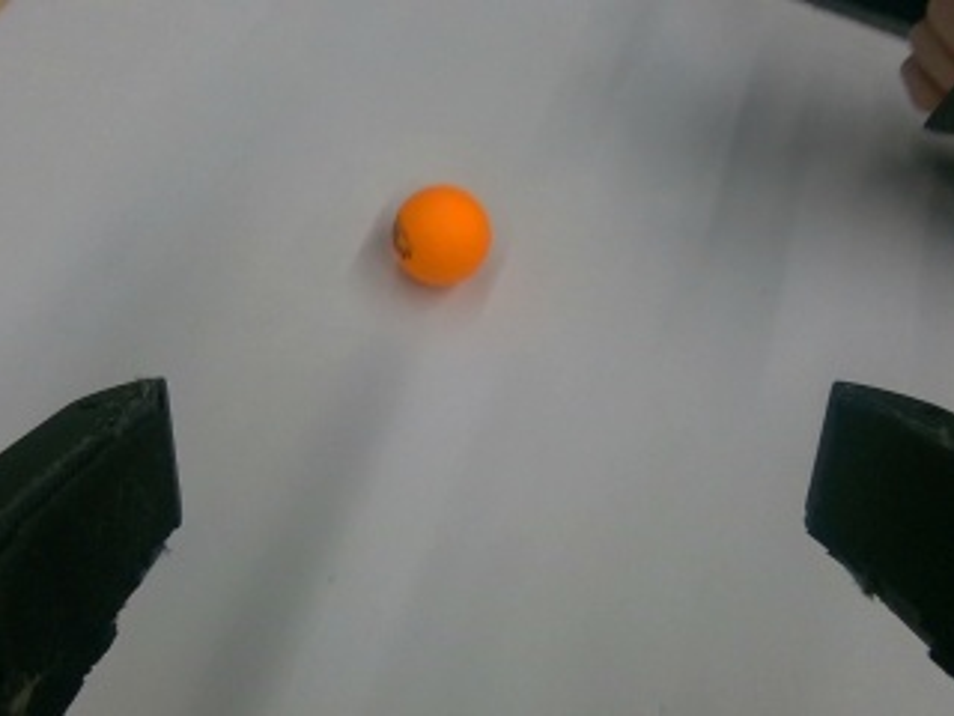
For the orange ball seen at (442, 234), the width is 1.5 inches.
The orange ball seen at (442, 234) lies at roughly 9.9 inches from the camera.
